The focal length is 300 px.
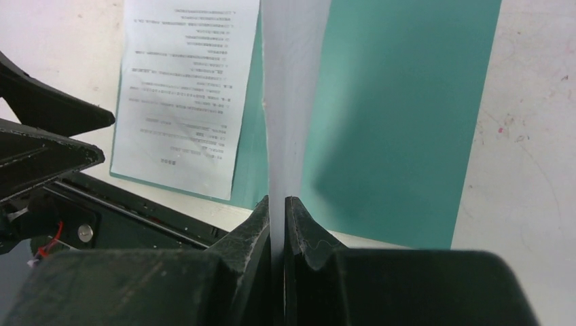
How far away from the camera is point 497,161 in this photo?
311 millimetres

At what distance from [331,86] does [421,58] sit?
104 mm

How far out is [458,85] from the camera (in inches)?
12.55

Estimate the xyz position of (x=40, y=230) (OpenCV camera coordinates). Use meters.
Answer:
(-0.385, 0.107, 0.457)

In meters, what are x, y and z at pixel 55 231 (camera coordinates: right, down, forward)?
(-0.380, 0.113, 0.480)

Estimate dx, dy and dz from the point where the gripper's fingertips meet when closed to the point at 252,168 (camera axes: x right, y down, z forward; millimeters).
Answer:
(-41, -10, 241)

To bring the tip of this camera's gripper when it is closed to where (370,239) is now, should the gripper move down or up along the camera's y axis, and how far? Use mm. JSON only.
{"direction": "down", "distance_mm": 73}

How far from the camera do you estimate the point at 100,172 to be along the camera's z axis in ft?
1.534

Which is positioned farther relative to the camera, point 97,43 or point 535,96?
point 97,43

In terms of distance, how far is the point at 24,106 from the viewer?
10.77 inches

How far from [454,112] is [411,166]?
0.074 m

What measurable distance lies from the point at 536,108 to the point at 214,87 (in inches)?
14.69

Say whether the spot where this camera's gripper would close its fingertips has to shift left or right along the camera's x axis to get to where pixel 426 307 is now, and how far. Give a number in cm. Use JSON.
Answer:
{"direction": "right", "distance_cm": 1.7}

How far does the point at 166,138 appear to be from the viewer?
0.426 metres

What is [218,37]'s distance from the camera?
15.63 inches

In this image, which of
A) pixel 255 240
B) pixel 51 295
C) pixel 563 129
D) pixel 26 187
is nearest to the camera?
pixel 51 295

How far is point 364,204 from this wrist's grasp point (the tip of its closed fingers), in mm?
227

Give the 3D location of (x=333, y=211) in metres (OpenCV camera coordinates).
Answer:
(0.059, 0.060, 0.362)

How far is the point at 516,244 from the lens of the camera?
1.014ft

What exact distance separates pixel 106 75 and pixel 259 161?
288mm

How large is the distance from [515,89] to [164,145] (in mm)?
439

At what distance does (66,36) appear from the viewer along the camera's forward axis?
0.477 metres

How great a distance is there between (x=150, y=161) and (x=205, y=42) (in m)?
0.190

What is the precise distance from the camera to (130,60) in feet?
1.444

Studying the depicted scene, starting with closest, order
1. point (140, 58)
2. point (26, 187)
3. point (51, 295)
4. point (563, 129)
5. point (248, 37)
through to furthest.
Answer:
point (51, 295)
point (26, 187)
point (563, 129)
point (248, 37)
point (140, 58)

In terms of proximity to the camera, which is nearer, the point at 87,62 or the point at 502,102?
the point at 502,102

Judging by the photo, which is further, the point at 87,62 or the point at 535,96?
the point at 87,62
